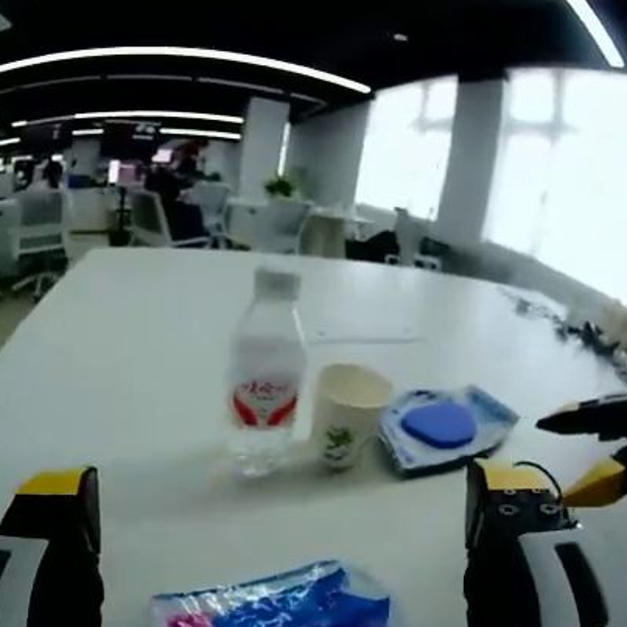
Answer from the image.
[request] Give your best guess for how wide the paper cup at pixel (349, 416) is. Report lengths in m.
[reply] 0.052 m
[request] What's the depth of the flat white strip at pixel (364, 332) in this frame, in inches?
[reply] 23.1 in
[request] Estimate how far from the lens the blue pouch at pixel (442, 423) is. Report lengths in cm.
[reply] 34.4 cm
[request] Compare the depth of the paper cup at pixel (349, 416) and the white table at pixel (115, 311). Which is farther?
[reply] the white table
